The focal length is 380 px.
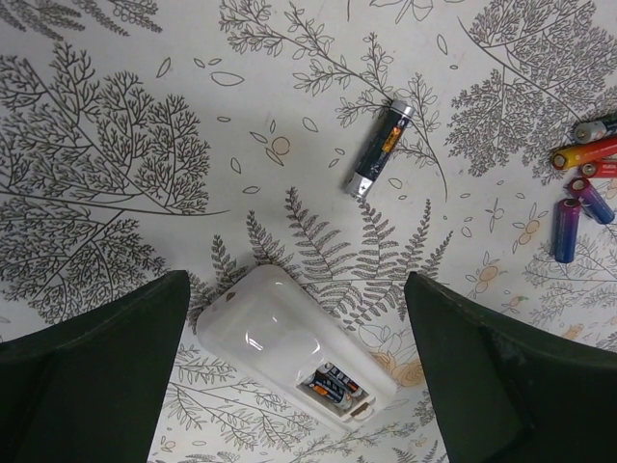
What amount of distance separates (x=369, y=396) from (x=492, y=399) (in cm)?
14.2

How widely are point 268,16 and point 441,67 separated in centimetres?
7.4

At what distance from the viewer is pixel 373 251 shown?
0.191 m

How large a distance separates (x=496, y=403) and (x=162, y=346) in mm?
97

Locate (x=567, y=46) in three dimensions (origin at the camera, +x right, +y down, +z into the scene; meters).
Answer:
(0.120, -0.085, 0.169)

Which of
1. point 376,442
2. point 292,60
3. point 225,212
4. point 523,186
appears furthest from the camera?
point 376,442

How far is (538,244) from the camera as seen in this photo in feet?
0.753

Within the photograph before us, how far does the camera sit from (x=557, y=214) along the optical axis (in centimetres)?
21.9

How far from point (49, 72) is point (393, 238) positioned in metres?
0.155

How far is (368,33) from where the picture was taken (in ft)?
0.457

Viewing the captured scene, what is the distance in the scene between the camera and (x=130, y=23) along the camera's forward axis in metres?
0.116

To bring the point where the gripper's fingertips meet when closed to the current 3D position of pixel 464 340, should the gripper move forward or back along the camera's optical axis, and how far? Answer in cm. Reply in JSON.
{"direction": "back", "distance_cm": 5.2}

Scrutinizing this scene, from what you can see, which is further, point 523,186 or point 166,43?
point 523,186

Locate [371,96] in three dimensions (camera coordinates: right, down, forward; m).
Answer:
(0.028, -0.055, 0.152)

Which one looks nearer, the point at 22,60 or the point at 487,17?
the point at 22,60

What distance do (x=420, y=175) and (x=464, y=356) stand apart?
10.1cm

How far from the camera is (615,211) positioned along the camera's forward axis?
0.238 meters

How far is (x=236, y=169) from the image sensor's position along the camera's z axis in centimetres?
14.9

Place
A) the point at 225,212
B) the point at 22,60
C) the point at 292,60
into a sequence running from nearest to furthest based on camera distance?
the point at 22,60 < the point at 292,60 < the point at 225,212

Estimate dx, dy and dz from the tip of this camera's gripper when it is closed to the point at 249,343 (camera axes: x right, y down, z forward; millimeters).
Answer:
(-21, 30, 17)

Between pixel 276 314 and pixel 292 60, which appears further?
pixel 276 314

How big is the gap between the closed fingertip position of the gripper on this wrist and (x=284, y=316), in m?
0.026

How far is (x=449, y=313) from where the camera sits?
4.20 inches

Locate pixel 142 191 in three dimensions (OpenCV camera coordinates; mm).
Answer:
(-60, -16, 141)

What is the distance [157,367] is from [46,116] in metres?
0.088

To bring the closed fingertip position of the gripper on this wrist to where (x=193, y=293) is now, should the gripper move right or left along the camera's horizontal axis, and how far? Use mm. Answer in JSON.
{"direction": "left", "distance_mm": 47}

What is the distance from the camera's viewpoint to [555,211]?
0.220 metres
